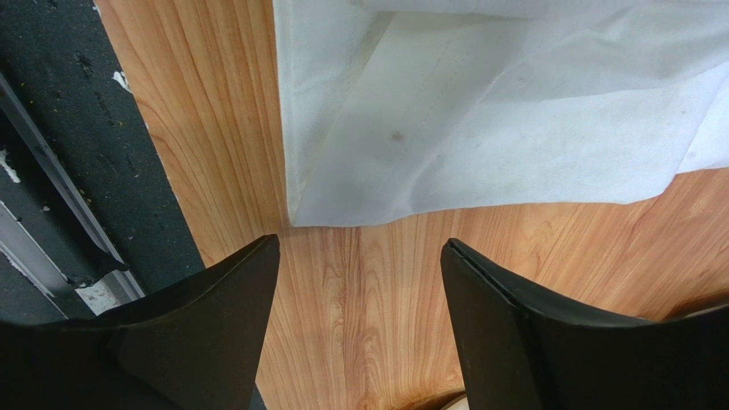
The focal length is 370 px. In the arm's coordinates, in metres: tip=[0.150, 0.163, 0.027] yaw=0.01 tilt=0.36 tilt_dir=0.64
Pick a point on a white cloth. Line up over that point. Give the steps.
White cloth: at (550, 101)
Going straight down, the gripper lands at: (348, 222)
Offset right in the image ≈ 0.079 m
Offset up in the image ≈ 0.049 m
Image right, in the arm's axes = (cos(yaw), sin(yaw)) = (cos(0.01), sin(0.01)) = (1.000, 0.010)
Image up, in the arm's axes = (-sin(yaw), cos(yaw)) = (-0.010, 1.000)
Move = offset right * image right + offset up * image up = 0.079 * (1.000, 0.010) + 0.049 * (-0.010, 1.000) = (0.079, 0.050) m
Goal = tip + move = (0.150, 0.163) + (0.079, 0.050) = (0.229, 0.213) m
Distance to move = sqrt(0.079^2 + 0.050^2) = 0.093 m
Already lined up (within 0.02 m)? 0.093 >= 0.02, so no
